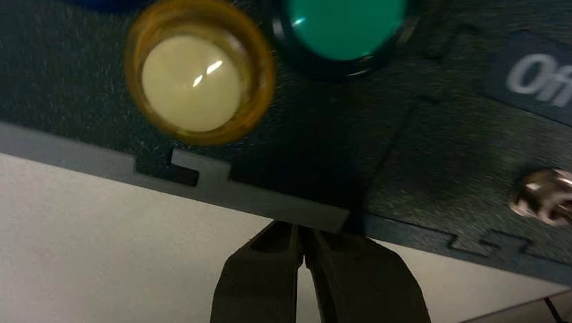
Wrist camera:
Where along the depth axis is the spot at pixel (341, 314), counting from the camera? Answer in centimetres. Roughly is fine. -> 7 centimetres
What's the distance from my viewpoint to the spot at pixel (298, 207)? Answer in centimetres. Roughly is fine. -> 10 centimetres
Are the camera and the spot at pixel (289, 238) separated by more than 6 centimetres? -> yes
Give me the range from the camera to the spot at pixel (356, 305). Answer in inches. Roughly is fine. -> 3 inches
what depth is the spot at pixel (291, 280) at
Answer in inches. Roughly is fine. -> 3 inches
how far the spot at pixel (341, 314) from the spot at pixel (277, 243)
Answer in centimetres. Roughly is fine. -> 3 centimetres
